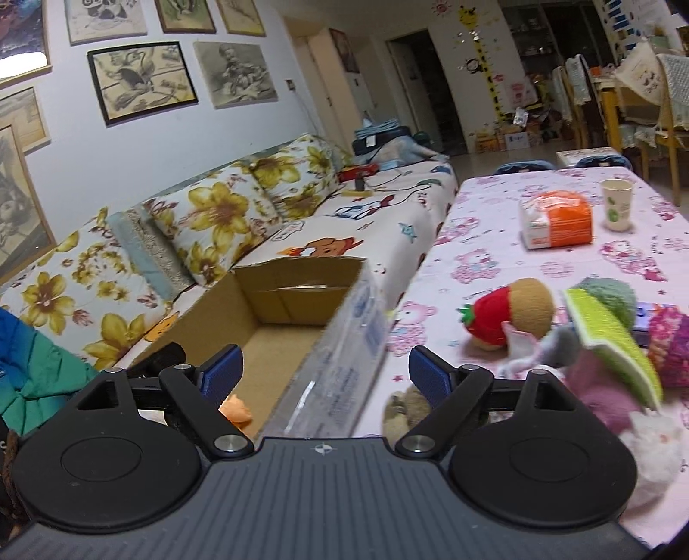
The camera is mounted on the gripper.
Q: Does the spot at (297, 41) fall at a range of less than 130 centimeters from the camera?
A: No
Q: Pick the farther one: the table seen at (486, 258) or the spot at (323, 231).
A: spot at (323, 231)
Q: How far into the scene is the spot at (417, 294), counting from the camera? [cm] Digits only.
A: 39.3
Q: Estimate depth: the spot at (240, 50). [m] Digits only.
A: 1.324
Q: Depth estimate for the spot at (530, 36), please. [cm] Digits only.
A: 233.6
